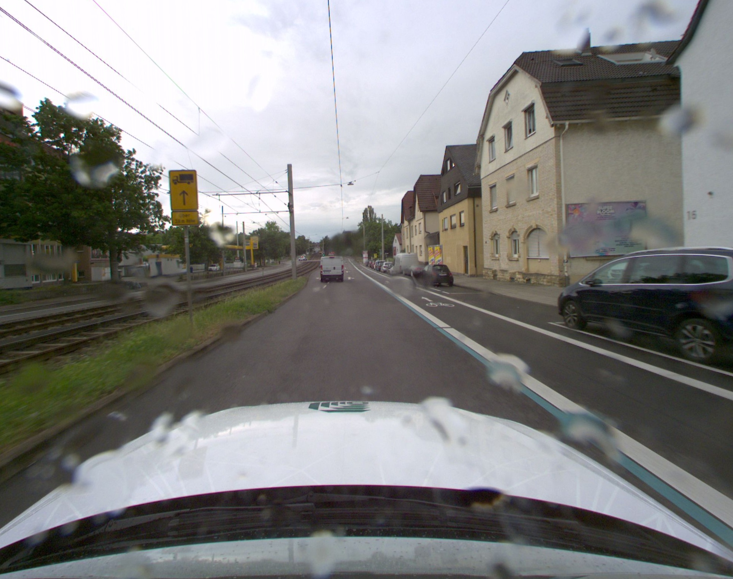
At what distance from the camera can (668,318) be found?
6.46 m

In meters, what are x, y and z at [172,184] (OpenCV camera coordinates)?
(-4.38, -2.33, 7.71)

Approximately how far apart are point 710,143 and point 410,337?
1016 cm

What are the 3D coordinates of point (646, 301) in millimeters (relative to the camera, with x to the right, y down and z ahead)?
(4790, 181, 6844)

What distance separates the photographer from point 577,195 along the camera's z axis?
18215mm

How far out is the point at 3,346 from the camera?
6.83m

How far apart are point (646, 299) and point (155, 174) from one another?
9808 millimetres

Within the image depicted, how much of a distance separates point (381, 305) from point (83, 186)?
27.8 meters

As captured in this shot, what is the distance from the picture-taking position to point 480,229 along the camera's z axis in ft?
103

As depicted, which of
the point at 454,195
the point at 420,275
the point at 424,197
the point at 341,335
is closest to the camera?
the point at 341,335

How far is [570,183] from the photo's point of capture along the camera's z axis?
18142 mm

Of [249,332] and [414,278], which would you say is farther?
[414,278]

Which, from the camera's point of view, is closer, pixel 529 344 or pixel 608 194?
pixel 529 344

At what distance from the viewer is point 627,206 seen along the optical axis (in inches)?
720

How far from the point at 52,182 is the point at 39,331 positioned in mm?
20279

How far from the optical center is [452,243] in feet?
121

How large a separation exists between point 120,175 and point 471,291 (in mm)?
16849

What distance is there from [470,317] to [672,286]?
479cm

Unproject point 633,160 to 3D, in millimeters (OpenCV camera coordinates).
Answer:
(12507, -6084, 18160)

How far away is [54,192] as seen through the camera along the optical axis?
81.2 ft

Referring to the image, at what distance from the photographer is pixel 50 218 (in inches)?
960

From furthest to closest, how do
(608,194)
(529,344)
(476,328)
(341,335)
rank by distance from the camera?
(608,194) → (476,328) → (341,335) → (529,344)

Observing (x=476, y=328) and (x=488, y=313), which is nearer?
(x=476, y=328)
